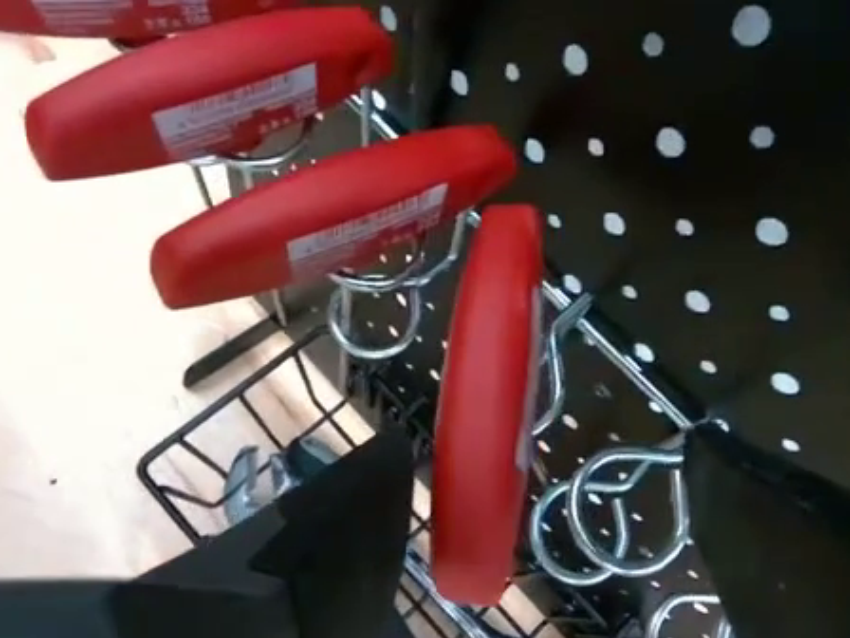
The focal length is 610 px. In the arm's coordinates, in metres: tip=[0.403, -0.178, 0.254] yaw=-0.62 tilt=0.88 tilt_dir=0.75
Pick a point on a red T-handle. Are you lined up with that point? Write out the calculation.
Red T-handle: at (482, 473)
Going straight down, the gripper lands at: (402, 598)
Offset right in the picture ≈ -0.014 m (measured parallel to the ground, though from here the point appears right of the landing spot)
Offset up in the picture ≈ -0.008 m (measured parallel to the ground, though from here the point appears above the landing spot)
Picture right, in the arm's axes = (cos(yaw), sin(yaw)) = (cos(-0.62), sin(-0.62)) = (0.814, -0.581)
Picture up, in the arm's axes = (-sin(yaw), cos(yaw)) = (0.581, 0.814)
Move = offset right · picture right + offset up · picture up = -0.014 · (0.814, -0.581) + (-0.008) · (0.581, 0.814) = (-0.016, 0.002) m
Goal = tip + move = (0.403, -0.178) + (-0.016, 0.002) = (0.387, -0.176) m
Length of the move = √((-0.016)² + 0.002²) = 0.016 m
Lined up (within 0.02 m)? 0.016 < 0.02, so yes
